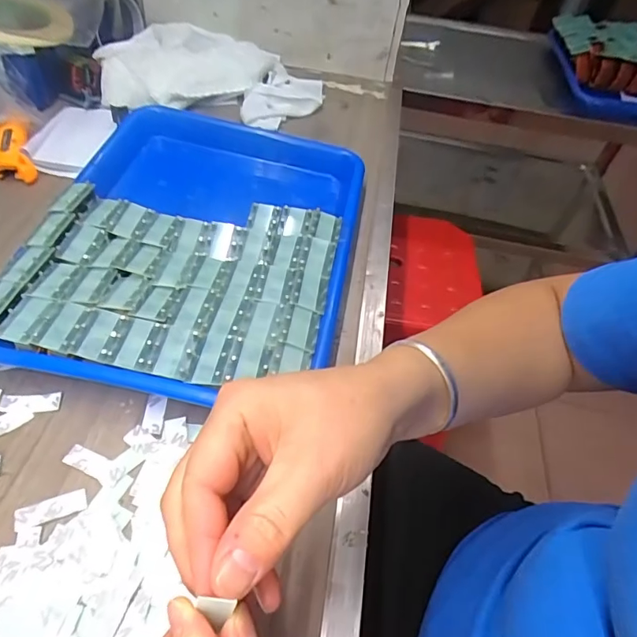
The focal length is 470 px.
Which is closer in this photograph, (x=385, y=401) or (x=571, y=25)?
(x=385, y=401)

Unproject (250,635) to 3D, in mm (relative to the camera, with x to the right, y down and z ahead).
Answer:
(-24, 109, 155)

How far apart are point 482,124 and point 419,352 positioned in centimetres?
75.3

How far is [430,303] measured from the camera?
77.8 cm

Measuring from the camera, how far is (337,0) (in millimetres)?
624

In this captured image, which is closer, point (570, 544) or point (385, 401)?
point (385, 401)

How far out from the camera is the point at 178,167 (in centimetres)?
48.2

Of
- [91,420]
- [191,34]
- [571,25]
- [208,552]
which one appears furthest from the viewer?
[571,25]

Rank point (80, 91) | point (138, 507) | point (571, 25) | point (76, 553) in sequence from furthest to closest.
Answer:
point (571, 25) > point (80, 91) > point (138, 507) > point (76, 553)

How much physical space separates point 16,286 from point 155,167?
0.717 feet

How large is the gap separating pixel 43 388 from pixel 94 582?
13.6 cm

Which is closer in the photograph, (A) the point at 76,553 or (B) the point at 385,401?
(B) the point at 385,401

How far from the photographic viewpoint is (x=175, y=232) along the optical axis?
1.213 feet

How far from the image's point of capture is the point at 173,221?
37.3 centimetres

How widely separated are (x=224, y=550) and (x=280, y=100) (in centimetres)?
54.9

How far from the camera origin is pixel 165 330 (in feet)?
1.00

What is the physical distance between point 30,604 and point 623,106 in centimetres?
101.3

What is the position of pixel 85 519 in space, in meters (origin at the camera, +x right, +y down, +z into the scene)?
(-0.132, 0.114, 0.251)

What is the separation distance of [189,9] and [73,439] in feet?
2.05

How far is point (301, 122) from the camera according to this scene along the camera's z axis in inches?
23.28

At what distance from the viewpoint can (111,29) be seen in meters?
0.63

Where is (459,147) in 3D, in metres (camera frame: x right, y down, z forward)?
(0.348, -0.427, 1.237)

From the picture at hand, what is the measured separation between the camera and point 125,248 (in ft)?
1.14
